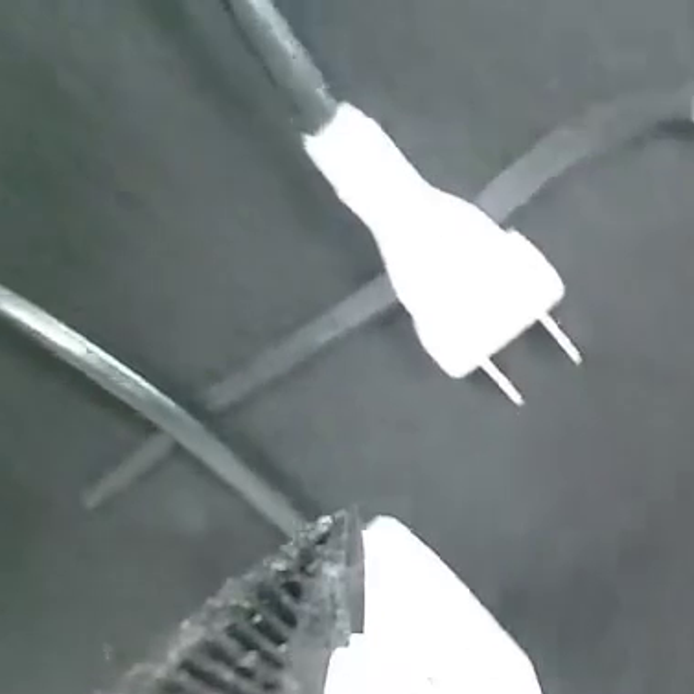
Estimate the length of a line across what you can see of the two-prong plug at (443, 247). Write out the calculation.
Physical span ≈ 4.9 cm
Edge pixels: (338, 107), (513, 340)
Apparent span = √((513 - 338)² + (340 - 107)²) = 291 px
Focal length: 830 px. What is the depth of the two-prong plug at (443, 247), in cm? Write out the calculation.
Depth = focal length · physical span / apparent span = 830 · 4.9 / 291 = 14.0 cm
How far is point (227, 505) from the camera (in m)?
0.163
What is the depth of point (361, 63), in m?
0.134
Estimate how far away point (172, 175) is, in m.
0.139
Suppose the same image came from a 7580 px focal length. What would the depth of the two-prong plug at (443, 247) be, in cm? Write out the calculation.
Depth = focal length · physical span / apparent span = 7580 · 4.9 / 291 = 127.6 cm
